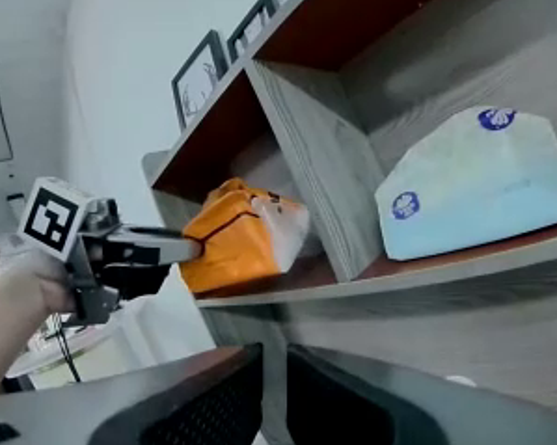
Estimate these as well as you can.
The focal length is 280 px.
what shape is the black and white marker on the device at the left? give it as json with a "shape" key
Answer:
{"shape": "square"}
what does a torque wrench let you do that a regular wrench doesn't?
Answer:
it lets you tighten a bolt to a specific, measured torque.
Can you tell how far the orange pack at x=239, y=233 is from the camera? Reply in plain English.
Answer:
Around 31.1cm.
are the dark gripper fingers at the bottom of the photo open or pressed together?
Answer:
slightly open
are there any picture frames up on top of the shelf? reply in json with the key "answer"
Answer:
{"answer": "yes"}
